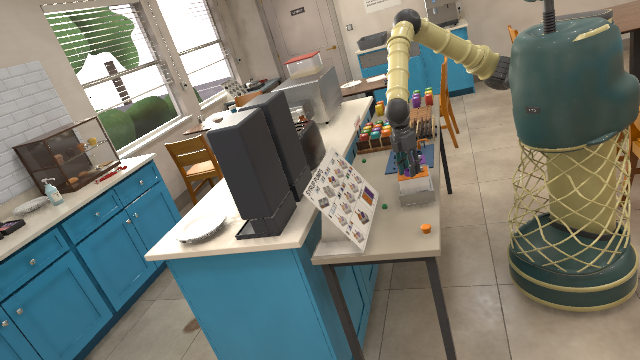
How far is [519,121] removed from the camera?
172.6 centimetres

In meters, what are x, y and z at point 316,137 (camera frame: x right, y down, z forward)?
(-0.018, -0.216, 2.029)

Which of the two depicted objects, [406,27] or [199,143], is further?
[199,143]

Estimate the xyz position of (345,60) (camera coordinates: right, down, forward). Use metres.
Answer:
(0.386, -1.809, 6.041)

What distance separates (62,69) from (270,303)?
3.024 m

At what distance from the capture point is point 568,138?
5.292 ft

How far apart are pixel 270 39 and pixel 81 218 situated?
4356 millimetres

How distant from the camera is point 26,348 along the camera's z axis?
2.238 meters

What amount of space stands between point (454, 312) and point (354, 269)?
22.26 inches

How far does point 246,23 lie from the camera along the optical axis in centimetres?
617.9

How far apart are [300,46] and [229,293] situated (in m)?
5.119

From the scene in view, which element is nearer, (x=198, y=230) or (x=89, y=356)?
(x=198, y=230)

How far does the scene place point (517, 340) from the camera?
1.835 metres

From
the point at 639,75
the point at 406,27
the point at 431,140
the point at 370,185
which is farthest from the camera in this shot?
the point at 639,75

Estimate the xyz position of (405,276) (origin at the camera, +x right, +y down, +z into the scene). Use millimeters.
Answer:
(524, 591, 2445)

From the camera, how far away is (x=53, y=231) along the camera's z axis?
2473 mm

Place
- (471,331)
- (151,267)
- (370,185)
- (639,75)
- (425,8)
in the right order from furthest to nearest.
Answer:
(425,8) → (639,75) → (151,267) → (471,331) → (370,185)

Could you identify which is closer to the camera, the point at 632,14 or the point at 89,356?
the point at 89,356

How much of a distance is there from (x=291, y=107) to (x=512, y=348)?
1732mm

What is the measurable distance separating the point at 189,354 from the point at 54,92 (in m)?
2.442

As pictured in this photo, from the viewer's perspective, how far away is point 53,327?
240.0 cm

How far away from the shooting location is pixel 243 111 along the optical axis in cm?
148.9

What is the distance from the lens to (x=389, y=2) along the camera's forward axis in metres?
5.531
